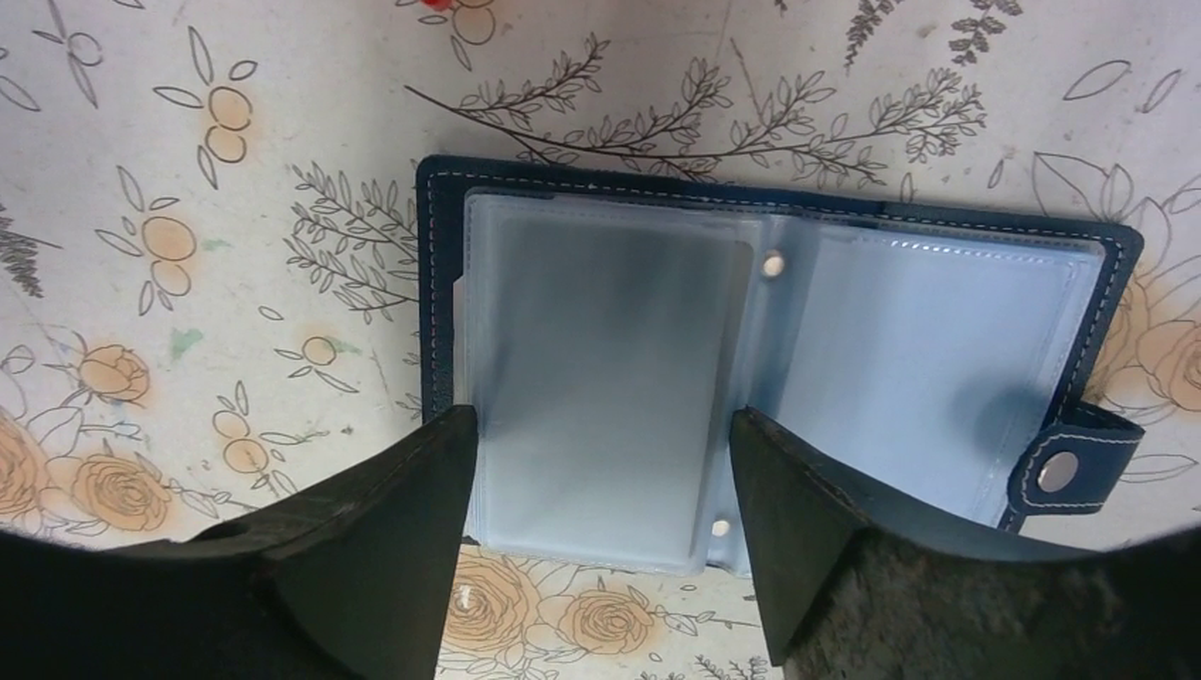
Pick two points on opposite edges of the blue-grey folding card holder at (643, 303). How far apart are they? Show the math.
Physical size ≈ 17.2 cm
Opposite edges: (422, 350), (1128, 422)
Apparent size = √((1128 - 422)² + (422 - 350)²) = 710 px
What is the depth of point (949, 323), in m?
0.14
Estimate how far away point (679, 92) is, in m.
0.13
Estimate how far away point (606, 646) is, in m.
0.19
